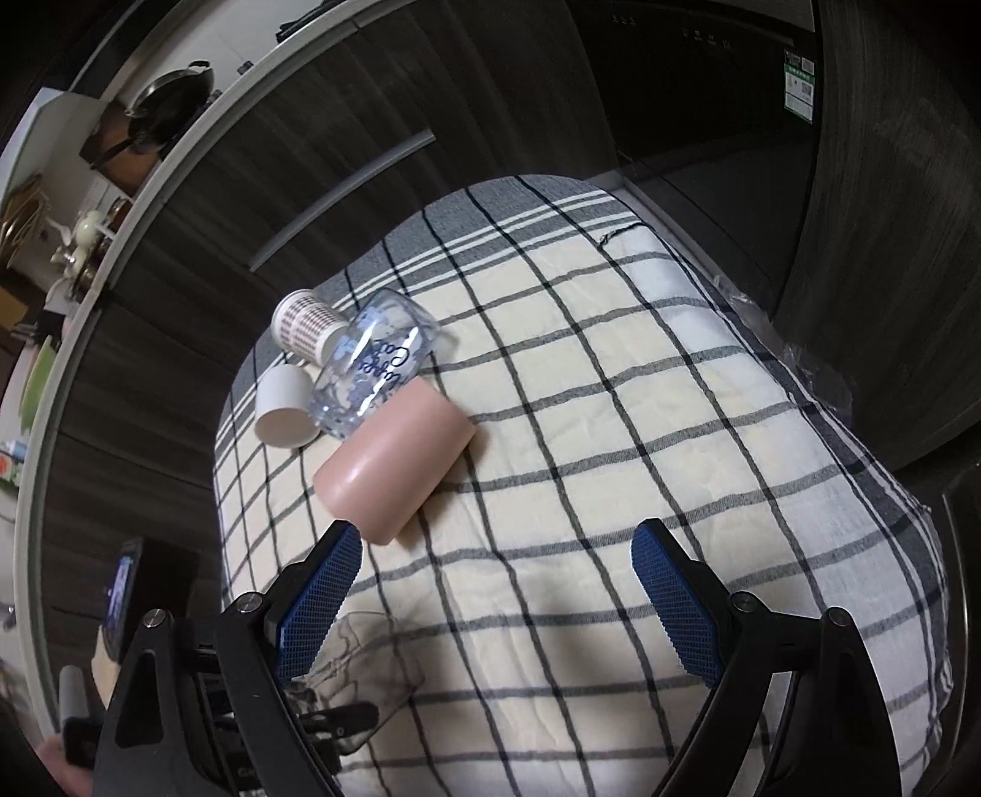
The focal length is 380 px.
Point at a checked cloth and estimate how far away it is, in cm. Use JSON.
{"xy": [614, 388], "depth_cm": 25.2}
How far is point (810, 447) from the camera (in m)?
0.176
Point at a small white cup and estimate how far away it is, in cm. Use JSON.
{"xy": [284, 424], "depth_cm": 32.2}
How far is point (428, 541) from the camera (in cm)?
26.7
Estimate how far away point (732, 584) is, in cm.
17.5
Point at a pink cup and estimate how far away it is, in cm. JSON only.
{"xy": [390, 466], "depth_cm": 23.3}
